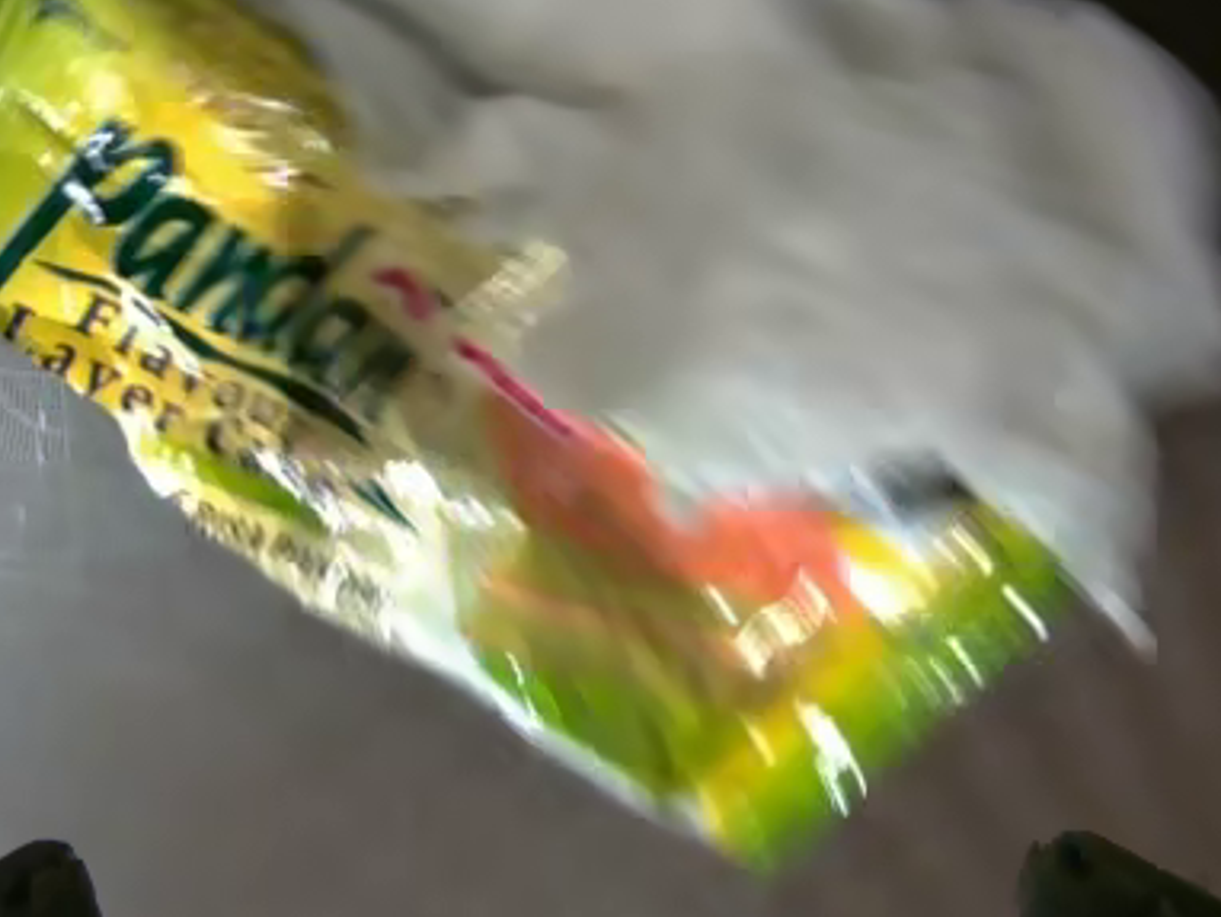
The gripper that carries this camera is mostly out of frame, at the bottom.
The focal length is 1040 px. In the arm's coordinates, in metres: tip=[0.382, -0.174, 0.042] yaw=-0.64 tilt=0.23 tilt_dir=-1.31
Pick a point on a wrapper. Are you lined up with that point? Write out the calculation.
Wrapper: pixel (477, 429)
Where the gripper would land: (495, 680)
Gap right in the picture ≈ 0.000 m
Gap up in the picture ≈ 0.027 m
Picture right, in the arm's axes = (cos(yaw), sin(yaw)) = (cos(-0.64), sin(-0.64)) = (0.802, -0.597)
Picture up, in the arm's axes = (-sin(yaw), cos(yaw)) = (0.597, 0.802)
Move = gap right × picture right + gap up × picture up = 0.000 × (0.802, -0.597) + 0.027 × (0.597, 0.802) = (0.016, 0.022) m
New position = tip + move = (0.382, -0.174) + (0.016, 0.022) = (0.398, -0.152) m
Distance to move = √(0.016² + 0.022²) = 0.027 m
Lined up (within 0.02 m)? 0.027 ≥ 0.02, so no
